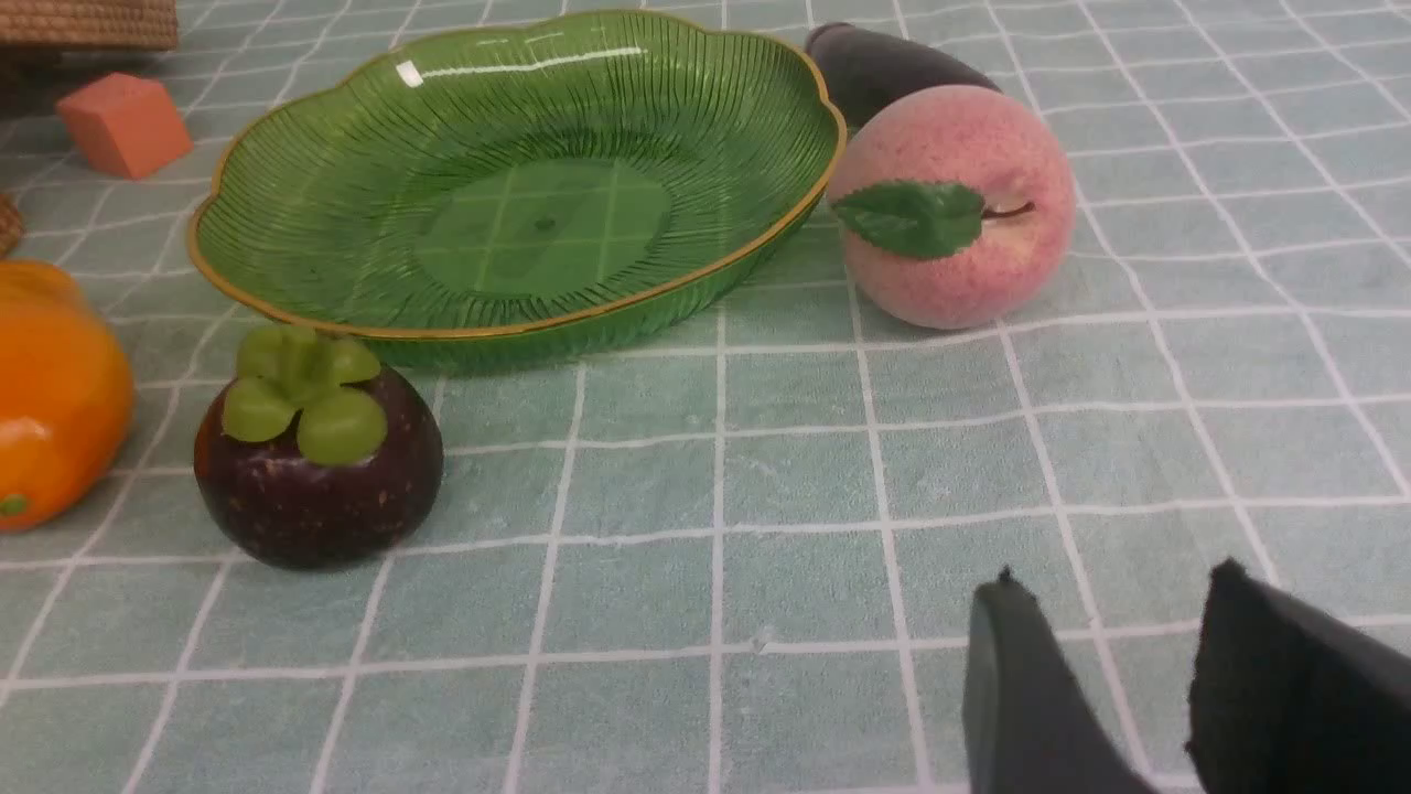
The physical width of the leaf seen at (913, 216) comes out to 23 mm.
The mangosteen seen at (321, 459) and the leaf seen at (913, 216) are 183 mm apart.
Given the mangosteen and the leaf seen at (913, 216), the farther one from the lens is the leaf.
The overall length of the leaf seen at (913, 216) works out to 44 mm.
